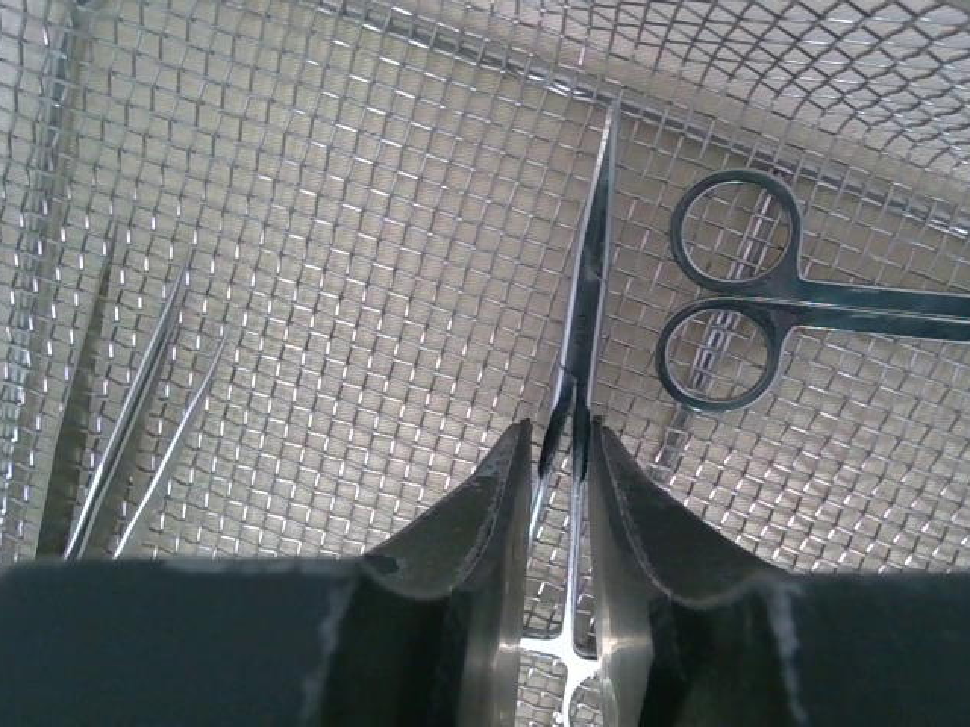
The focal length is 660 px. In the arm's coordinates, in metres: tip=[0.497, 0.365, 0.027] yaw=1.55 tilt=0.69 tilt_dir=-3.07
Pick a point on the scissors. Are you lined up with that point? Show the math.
Scissors: at (785, 302)
Going straight down, the gripper lands at: (561, 431)
Error right in the image ≈ 0.049 m
Error up in the image ≈ 0.031 m
Image right, in the arm's axes = (cos(yaw), sin(yaw)) = (cos(1.55), sin(1.55)) = (0.021, 1.000)
Image up, in the arm's axes = (-sin(yaw), cos(yaw)) = (-1.000, 0.021)
Move = error right × image right + error up × image up = 0.049 × (0.021, 1.000) + 0.031 × (-1.000, 0.021) = (-0.030, 0.050) m
Goal = tip + move = (0.497, 0.365) + (-0.030, 0.050) = (0.467, 0.415) m
Distance to move = √((-0.030)² + 0.050²) = 0.058 m
Lined up (within 0.02 m)? 0.058 ≥ 0.02, so no
